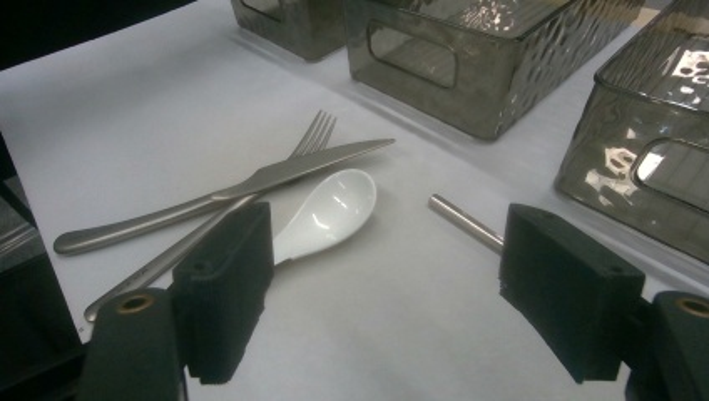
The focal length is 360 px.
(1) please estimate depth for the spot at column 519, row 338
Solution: Close to 171 millimeters.
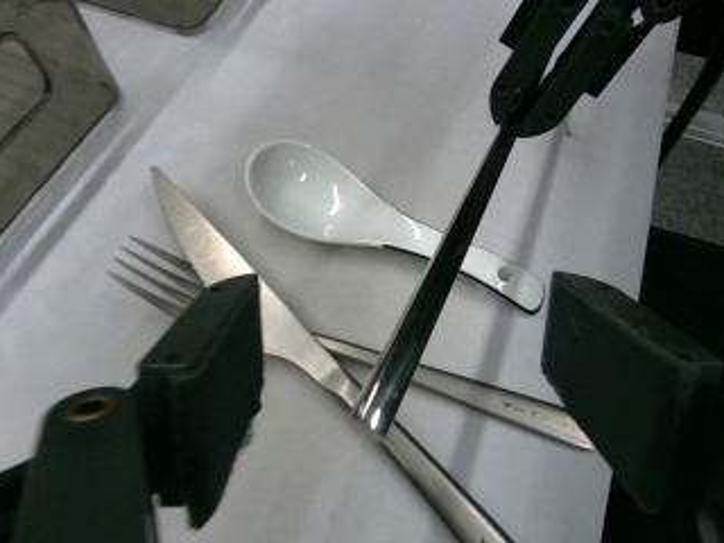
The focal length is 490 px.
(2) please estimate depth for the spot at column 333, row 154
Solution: Close to 239 millimeters.
